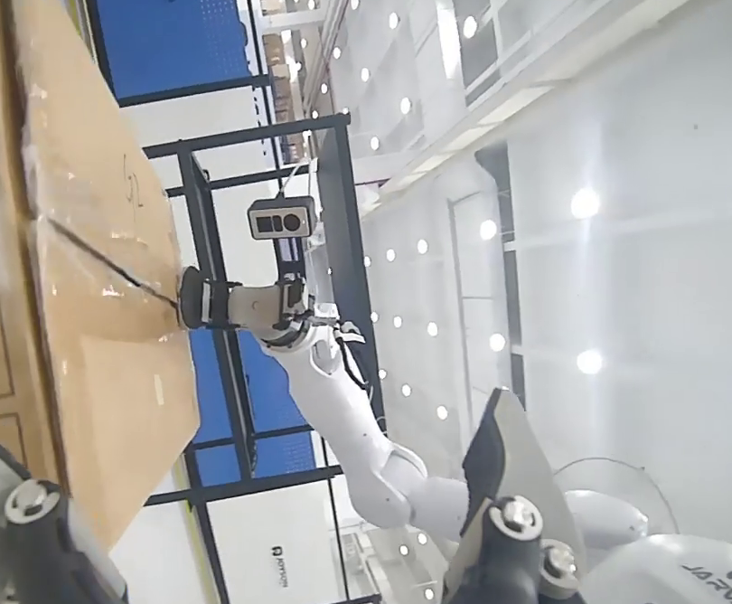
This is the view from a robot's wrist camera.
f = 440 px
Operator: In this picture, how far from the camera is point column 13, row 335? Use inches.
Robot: about 4.6 inches
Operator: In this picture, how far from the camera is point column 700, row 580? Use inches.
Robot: about 13.7 inches
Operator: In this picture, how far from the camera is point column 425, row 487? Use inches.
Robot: about 24.8 inches
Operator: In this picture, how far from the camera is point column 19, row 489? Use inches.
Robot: about 2.4 inches
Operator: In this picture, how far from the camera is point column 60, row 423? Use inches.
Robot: about 4.8 inches
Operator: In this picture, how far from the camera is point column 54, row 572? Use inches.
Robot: about 2.0 inches
